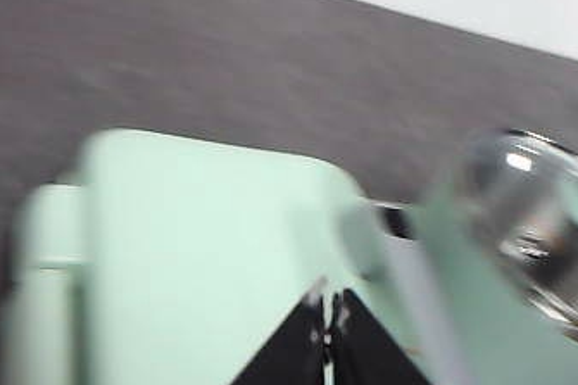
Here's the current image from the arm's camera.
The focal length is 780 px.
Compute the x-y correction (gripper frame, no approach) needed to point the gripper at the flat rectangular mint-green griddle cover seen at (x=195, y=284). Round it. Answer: 6cm to the left / 12cm down
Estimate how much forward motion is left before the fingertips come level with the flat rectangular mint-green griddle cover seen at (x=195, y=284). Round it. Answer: around 21cm
